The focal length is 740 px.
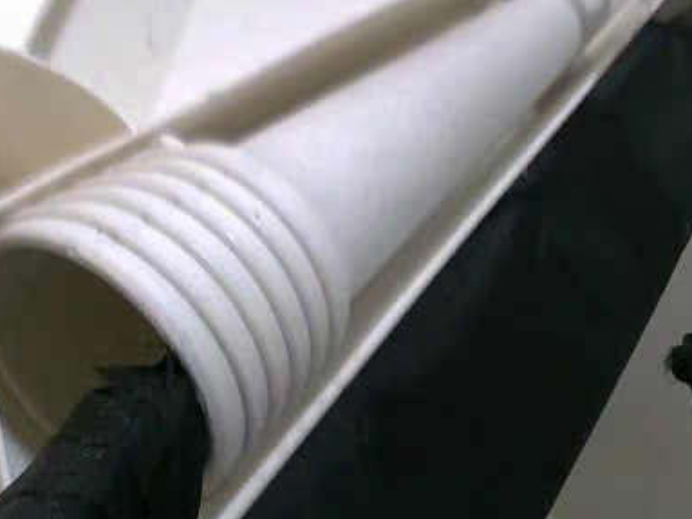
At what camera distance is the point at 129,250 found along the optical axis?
0.289 ft

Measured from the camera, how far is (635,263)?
26.5 centimetres

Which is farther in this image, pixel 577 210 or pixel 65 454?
pixel 577 210

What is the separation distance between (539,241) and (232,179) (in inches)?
6.13

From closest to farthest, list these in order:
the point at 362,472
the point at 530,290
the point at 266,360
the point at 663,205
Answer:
the point at 266,360
the point at 362,472
the point at 530,290
the point at 663,205

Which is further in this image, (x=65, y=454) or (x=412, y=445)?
(x=412, y=445)

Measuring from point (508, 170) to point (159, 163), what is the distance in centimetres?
15.7

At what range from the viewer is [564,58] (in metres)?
0.24

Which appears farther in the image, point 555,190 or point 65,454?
point 555,190

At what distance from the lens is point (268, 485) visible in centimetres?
14.9

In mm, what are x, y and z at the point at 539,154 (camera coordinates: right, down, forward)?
(68, -37, 258)

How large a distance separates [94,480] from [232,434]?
0.02m

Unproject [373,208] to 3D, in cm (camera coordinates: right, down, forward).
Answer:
(0.5, -0.9, 13.0)

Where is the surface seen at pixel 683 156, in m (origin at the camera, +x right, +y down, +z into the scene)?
(0.156, -0.048, 0.331)

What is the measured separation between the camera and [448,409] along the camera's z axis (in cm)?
18.4

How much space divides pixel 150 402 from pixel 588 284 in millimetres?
192

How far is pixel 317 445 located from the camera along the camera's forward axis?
0.16 m

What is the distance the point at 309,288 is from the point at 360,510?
0.256 feet

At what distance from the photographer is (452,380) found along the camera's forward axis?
18.9 cm

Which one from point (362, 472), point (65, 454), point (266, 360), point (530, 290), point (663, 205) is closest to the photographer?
point (65, 454)

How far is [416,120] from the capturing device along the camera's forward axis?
152 millimetres

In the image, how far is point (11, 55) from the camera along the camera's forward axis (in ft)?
0.48

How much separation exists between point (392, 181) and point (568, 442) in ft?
0.36
